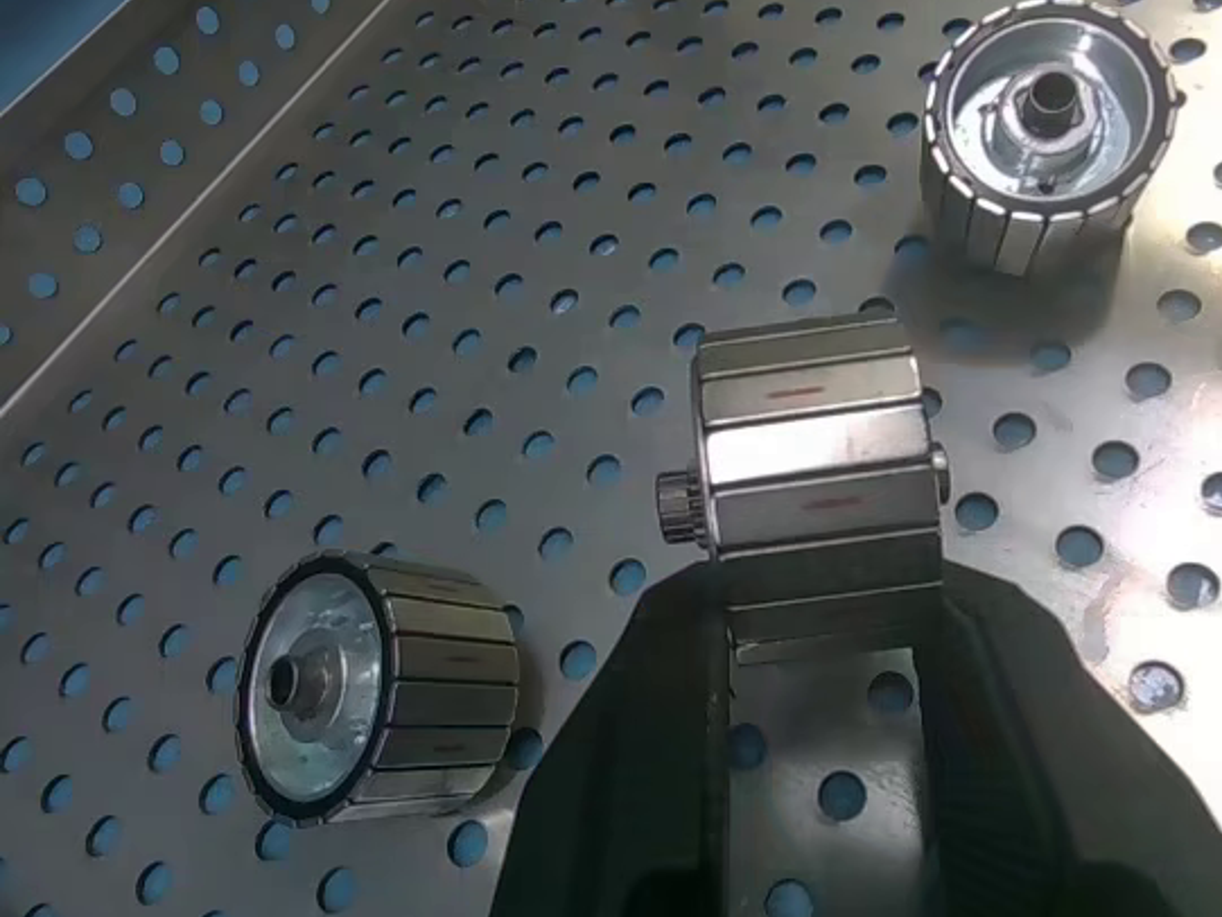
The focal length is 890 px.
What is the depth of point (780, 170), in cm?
17.5
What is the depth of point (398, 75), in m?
0.230
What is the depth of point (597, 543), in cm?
14.3
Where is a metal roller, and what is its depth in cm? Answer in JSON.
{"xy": [378, 678], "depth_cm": 11.0}
